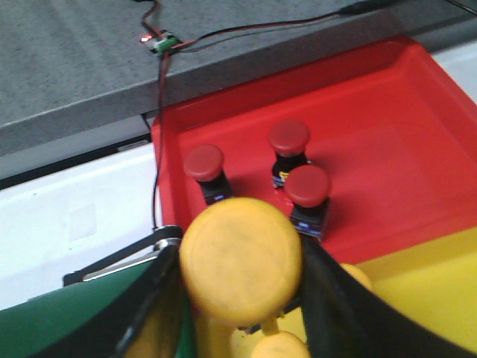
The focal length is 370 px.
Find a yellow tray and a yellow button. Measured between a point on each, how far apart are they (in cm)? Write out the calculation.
Yellow tray: pixel (418, 291), depth ~ 30.4 cm
Yellow button: pixel (241, 259), depth ~ 10.2 cm
Difference in the image plane ~ 16.6 cm
Depth difference = 30.4 - 10.2 = 20.2 cm
Distance = sqrt(difference in the image plane**2 + depth difference**2) = sqrt(16.6**2 + 20.2**2) = 26.1 cm
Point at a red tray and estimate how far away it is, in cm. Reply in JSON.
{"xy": [387, 119], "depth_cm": 41.2}
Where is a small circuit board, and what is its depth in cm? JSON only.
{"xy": [159, 43], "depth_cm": 39.6}
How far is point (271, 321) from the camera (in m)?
0.072
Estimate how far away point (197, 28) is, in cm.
42.5
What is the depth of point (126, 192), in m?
0.427
